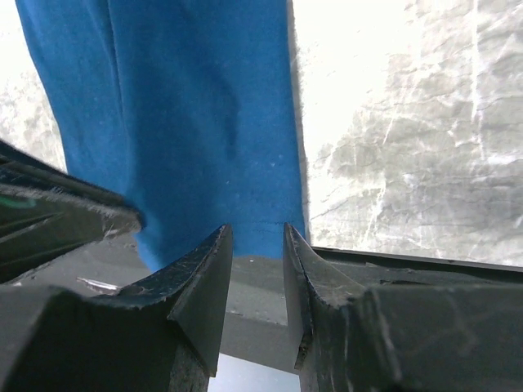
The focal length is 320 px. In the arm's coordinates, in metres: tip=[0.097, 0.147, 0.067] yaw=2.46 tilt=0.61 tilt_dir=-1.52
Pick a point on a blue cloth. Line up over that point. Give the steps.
Blue cloth: pixel (169, 93)
Where the gripper would land: (302, 186)
Offset right in the picture ≈ -0.088 m
Offset up in the picture ≈ 0.052 m
Picture right, in the arm's axes = (cos(yaw), sin(yaw)) = (cos(2.46), sin(2.46)) = (-0.777, 0.630)
Picture up, in the arm's axes = (-sin(yaw), cos(yaw)) = (-0.630, -0.777)
Move = offset right × picture right + offset up × picture up = -0.088 × (-0.777, 0.630) + 0.052 × (-0.630, -0.777) = (0.036, -0.096) m
New position = tip + move = (0.097, 0.147) + (0.036, -0.096) = (0.133, 0.051) m
Distance to move = √(0.036² + (-0.096)²) = 0.103 m
Lined up before the move (within 0.02 m)? 0.103 ≥ 0.02, so no
